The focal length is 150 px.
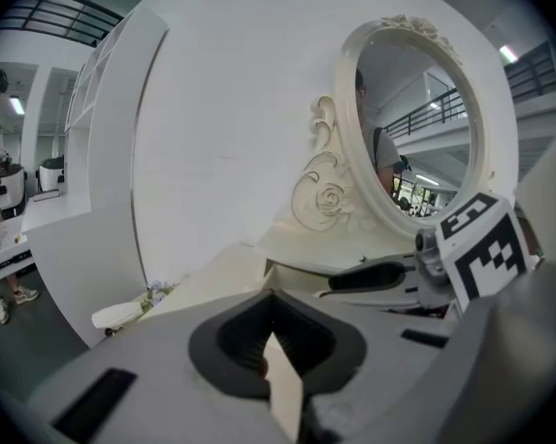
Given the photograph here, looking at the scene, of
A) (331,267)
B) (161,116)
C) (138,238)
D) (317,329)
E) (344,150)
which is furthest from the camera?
(138,238)

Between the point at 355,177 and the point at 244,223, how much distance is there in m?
0.35

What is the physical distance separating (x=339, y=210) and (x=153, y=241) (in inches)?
34.20

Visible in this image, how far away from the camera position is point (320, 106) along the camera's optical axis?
265 millimetres

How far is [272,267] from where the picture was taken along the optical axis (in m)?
0.24

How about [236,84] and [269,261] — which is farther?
[236,84]

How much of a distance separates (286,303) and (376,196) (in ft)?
1.02

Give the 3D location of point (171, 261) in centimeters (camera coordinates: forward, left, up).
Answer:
(63.3, 53.9, -20.4)

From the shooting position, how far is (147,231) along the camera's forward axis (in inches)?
24.77

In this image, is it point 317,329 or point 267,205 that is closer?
point 317,329

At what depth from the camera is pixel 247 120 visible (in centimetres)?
38.7

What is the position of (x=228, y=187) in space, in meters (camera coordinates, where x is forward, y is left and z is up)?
(0.457, 0.162, 0.113)

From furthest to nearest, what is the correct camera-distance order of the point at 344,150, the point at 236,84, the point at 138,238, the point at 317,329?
the point at 138,238 → the point at 236,84 → the point at 344,150 → the point at 317,329

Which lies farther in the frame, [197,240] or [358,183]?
[197,240]

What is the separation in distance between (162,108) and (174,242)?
623mm

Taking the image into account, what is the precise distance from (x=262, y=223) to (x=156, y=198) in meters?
0.53

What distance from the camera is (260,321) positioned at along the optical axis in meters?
0.09

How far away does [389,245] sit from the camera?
1.039 ft

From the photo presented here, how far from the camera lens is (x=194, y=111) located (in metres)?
0.41

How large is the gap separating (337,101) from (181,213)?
63.8cm

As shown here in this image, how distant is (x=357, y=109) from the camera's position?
25.1 cm

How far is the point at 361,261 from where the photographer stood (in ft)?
0.81

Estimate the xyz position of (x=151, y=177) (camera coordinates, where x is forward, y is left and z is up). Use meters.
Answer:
(0.535, 0.585, 0.202)
